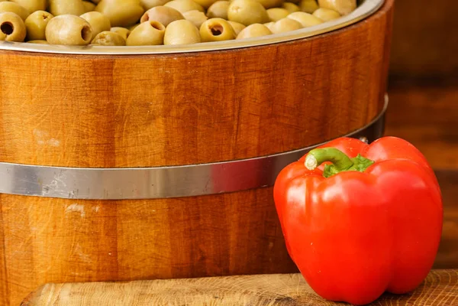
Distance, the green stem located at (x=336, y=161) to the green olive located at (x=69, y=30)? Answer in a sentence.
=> They're about 0.168 metres apart.
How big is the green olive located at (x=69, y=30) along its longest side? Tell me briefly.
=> around 0.026 metres
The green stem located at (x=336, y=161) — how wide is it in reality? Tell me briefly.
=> Best guess: 0.013 metres.
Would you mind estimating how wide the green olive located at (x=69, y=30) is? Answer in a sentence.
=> I'd estimate 0.017 metres.
